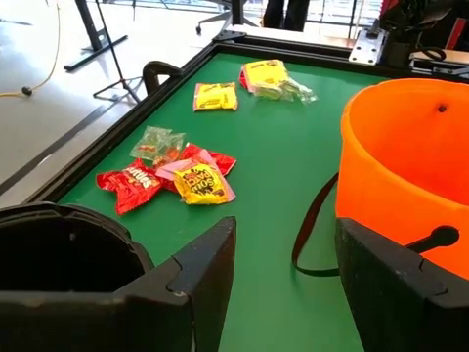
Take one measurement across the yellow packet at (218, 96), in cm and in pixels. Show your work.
Physical size ≈ 7.0 cm
Edge pixels: (194, 97), (235, 96)
Apparent size = √((235 − 194)² + (97 − 96)²) = 41 px
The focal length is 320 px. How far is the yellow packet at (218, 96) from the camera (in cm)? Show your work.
Depth = focal length × physical size ÷ apparent size = 320 × 7.0 ÷ 41 = 54.6 cm
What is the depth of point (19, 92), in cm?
232.3
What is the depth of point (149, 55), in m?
2.738
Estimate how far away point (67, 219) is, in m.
0.208
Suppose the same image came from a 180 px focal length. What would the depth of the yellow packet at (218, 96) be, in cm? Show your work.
Depth = focal length × physical size ÷ apparent size = 180 × 7.0 ÷ 41 = 30.7 cm
